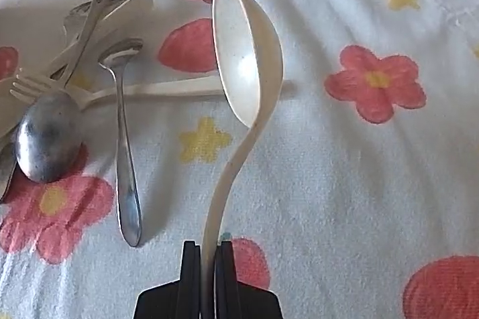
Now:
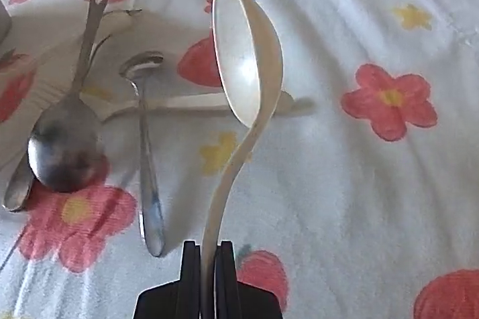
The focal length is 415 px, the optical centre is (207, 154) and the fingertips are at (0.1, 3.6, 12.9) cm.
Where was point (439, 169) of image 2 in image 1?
[428, 151]
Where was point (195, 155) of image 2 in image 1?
[174, 141]
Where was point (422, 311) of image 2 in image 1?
[411, 300]
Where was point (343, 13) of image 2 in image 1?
out of view
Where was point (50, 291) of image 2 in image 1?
[28, 284]
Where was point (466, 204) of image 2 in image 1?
[457, 188]
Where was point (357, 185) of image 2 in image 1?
[342, 169]
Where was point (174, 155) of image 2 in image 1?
[152, 142]
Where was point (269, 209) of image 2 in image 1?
[249, 195]
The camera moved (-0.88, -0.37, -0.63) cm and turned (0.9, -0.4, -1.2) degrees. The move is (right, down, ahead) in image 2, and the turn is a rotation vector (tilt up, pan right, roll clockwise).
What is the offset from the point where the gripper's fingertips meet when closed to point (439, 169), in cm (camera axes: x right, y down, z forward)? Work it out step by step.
Match in image 1: (428, 151)
Lens distortion: too large to triangulate
Estimated depth ≈ 18.4 cm
Right of the camera ≈ 11.6 cm
Down from the camera ≈ 0.8 cm
From the fingertips = (right, down, depth) − fingertips = (11.6, 0.8, 18.4) − (0.1, 3.6, 12.9) = (11.5, -2.8, 5.5) cm
Between the fingers? no
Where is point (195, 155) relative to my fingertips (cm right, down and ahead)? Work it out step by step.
Match in image 1: (174, 141)
Lens distortion: small
With the camera's turn undone = (174, 141) rotated by (-0.9, 0.4, 1.2) degrees = (177, 147)
Parallax in x = 177 − 195 = -18 px
Pixels from centre = 177 − 207 = -30 px
Depth = (focal length × move right − pixels from centre × move ahead) / parallax = (415 × (-0.88) − (-30) × (-0.63)) / (-18) = (-365.2 − 18.9) / (-18) = -384.1 / (-18) = 21.3 cm
Right of the camera = (x − centre x) × depth / focal length = (195 − 207) × 21.3 / 415 = -0.6 cm
Down from the camera = (y − centre y) × depth / focal length = (155 − 154) × 21.3 / 415 = 0.1 cm
From the fingertips = (right, down, depth) − fingertips = (-0.6, 0.1, 21.3) − (0.1, 3.6, 12.9) = (-0.7, -3.5, 8.4) cm
Between the fingers? no
